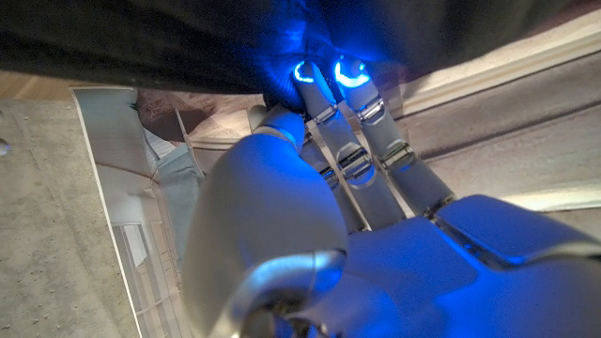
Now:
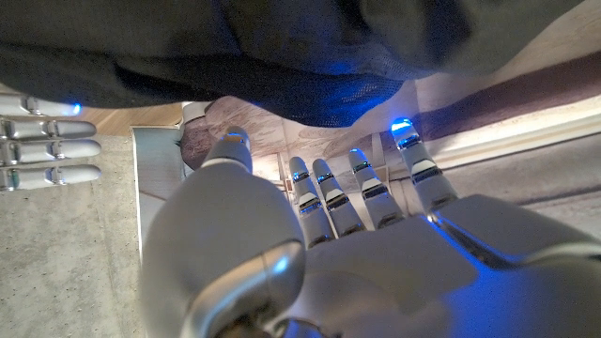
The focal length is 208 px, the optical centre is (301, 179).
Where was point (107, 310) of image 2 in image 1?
[84, 287]
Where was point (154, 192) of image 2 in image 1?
[114, 162]
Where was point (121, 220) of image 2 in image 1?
[81, 196]
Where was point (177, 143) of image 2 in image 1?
[133, 106]
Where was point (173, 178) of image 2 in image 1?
[135, 146]
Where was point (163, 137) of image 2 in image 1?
[114, 100]
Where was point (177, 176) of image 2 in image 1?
[140, 143]
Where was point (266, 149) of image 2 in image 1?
[234, 105]
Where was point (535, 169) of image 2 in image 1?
[496, 104]
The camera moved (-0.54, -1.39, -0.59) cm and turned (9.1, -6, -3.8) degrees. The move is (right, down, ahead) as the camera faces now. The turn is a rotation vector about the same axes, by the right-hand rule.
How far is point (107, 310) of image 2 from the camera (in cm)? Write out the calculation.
Same point in image 1: (84, 287)
Lens distortion: small, but non-square pixels can throw off triangulation
Depth by eye ≈ 60.3 cm
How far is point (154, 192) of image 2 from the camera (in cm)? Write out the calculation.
Same point in image 1: (114, 162)
Lens distortion: small
With the camera's turn undone = (114, 162) rotated by (-9.1, 6, 3.8) degrees = (151, 185)
Parallax in y = 185 − 192 = -7 px, too small to triangulate
Depth by eye ≈ 61.9 cm
